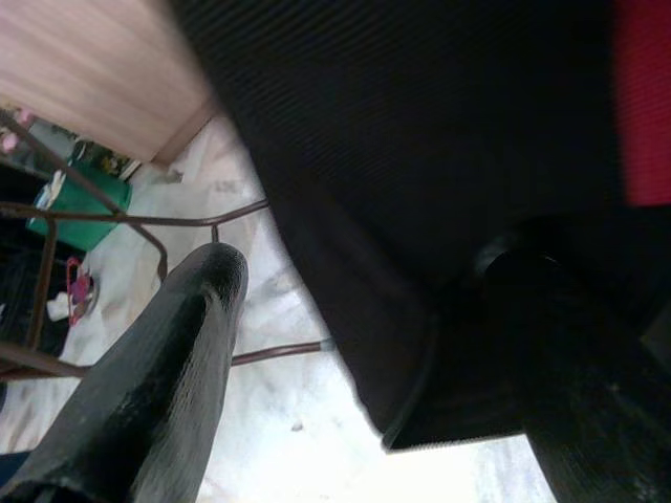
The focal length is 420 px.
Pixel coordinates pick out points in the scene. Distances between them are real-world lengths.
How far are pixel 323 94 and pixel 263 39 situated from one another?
0.47 inches

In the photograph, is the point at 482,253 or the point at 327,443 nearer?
the point at 482,253

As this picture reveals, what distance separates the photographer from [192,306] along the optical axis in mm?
70

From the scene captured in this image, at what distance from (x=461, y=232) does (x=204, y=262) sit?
57 mm

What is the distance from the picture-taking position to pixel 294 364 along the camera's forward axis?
3.065ft

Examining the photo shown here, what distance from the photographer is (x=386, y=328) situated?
0.102 metres

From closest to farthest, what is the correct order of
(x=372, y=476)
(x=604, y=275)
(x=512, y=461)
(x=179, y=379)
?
(x=179, y=379) → (x=604, y=275) → (x=512, y=461) → (x=372, y=476)

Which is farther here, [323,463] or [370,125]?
[323,463]

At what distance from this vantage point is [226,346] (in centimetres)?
8.4

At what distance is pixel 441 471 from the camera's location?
27.12 inches

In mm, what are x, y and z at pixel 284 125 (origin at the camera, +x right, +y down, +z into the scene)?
(-9, -22, 72)

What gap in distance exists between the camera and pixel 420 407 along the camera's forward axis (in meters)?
0.108

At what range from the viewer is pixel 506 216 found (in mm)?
92

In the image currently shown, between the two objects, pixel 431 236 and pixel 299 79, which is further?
pixel 431 236

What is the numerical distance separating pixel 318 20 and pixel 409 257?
0.054m

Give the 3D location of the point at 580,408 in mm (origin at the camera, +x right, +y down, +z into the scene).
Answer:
(36, 22, 62)

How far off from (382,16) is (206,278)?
0.054 meters

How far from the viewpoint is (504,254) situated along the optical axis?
9.4 cm

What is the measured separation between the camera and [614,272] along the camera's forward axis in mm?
90

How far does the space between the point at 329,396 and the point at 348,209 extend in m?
0.823

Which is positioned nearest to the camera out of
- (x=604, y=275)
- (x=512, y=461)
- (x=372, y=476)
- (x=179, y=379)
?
(x=179, y=379)

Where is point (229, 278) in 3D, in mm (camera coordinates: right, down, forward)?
(-22, 5, 89)
